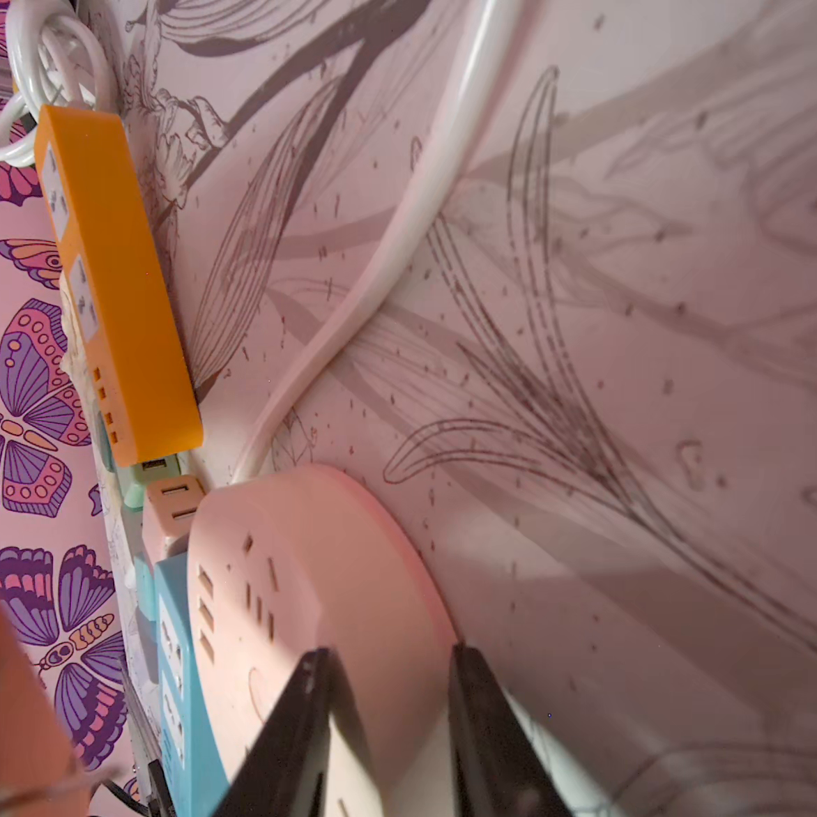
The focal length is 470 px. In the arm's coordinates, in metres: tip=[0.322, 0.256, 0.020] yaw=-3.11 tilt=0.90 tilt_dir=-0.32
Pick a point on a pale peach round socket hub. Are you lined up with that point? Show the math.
Pale peach round socket hub: at (307, 570)
Going straight down, the gripper lands at: (393, 679)
Offset right in the image ≈ -0.017 m
Offset up in the image ≈ 0.018 m
Image right, in the arm's axes = (cos(yaw), sin(yaw)) = (cos(-3.11), sin(-3.11)) = (-1.000, -0.032)
Image up, in the arm's axes = (-sin(yaw), cos(yaw)) = (0.032, -1.000)
Move = offset right · image right + offset up · image up = -0.017 · (-1.000, -0.032) + 0.018 · (0.032, -1.000) = (0.018, -0.017) m
Target = tip + move = (0.322, 0.256) + (0.018, -0.017) = (0.340, 0.239) m
Length of the move = √(0.018² + (-0.017)²) = 0.025 m
Lined up (within 0.02 m)? 0.025 ≥ 0.02, so no
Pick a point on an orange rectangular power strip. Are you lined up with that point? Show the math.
Orange rectangular power strip: at (88, 181)
Going straight down, the gripper lands at: (393, 679)
Offset right in the image ≈ -0.201 m
Offset up in the image ≈ 0.123 m
Image right, in the arm's axes = (cos(yaw), sin(yaw)) = (cos(-3.11), sin(-3.11)) = (-1.000, -0.032)
Image up, in the arm's axes = (-sin(yaw), cos(yaw)) = (0.032, -1.000)
Move = offset right · image right + offset up · image up = -0.201 · (-1.000, -0.032) + 0.123 · (0.032, -1.000) = (0.205, -0.117) m
Target = tip + move = (0.322, 0.256) + (0.205, -0.117) = (0.527, 0.139) m
Length of the move = √(0.205² + (-0.117)²) = 0.236 m
Lined up (within 0.02 m)? 0.236 ≥ 0.02, so no
